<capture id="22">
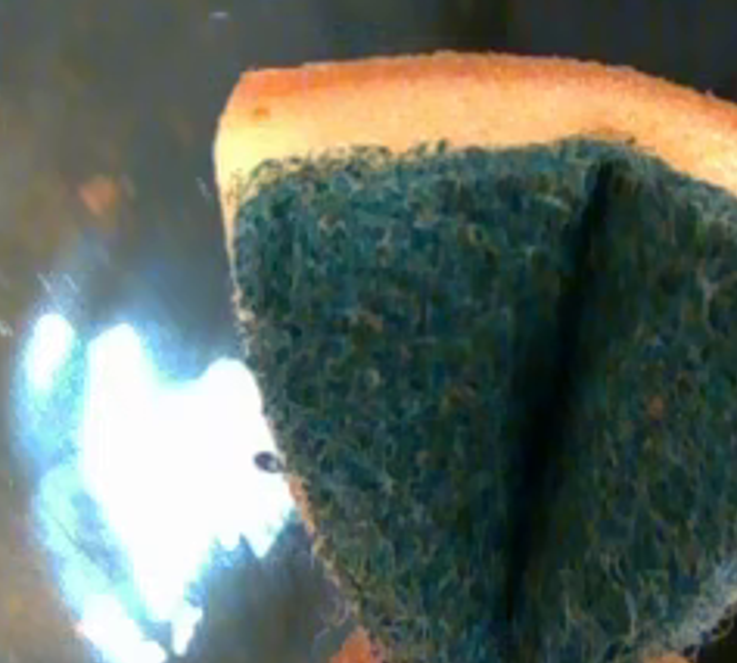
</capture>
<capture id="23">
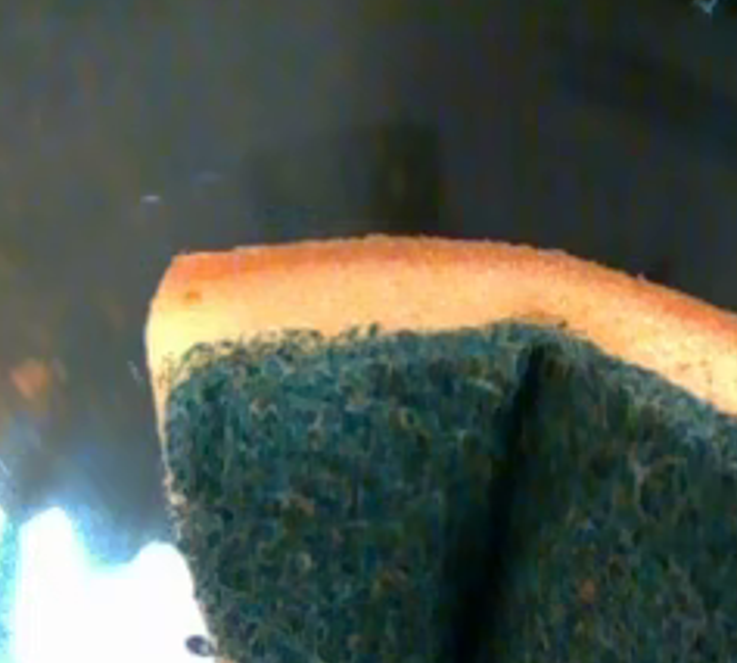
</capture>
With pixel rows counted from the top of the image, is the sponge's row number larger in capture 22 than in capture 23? No.
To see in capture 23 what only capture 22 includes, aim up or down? Down.
